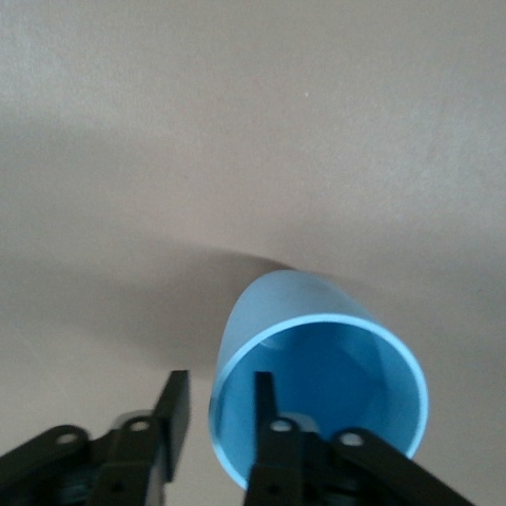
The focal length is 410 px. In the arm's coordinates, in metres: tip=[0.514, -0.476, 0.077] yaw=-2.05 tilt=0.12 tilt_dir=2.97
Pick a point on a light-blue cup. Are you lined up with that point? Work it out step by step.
Light-blue cup: pixel (344, 373)
Spot straight below the gripper: (220, 412)
Offset right in the image ≈ 0.058 m
Offset up in the image ≈ 0.000 m
Image right, in the arm's axes = (cos(yaw), sin(yaw)) = (cos(-2.05), sin(-2.05)) = (-0.461, -0.887)
Image up, in the arm's axes = (-sin(yaw), cos(yaw)) = (0.887, -0.461)
Move = offset right × image right + offset up × image up = 0.058 × (-0.461, -0.887) + 0.000 × (0.887, -0.461) = (-0.027, -0.051) m
Goal = tip + move = (0.514, -0.476) + (-0.027, -0.051) = (0.487, -0.527) m
Length of the move = √((-0.027)² + (-0.051)²) = 0.058 m
Lined up (within 0.02 m)? 0.058 ≥ 0.02, so no
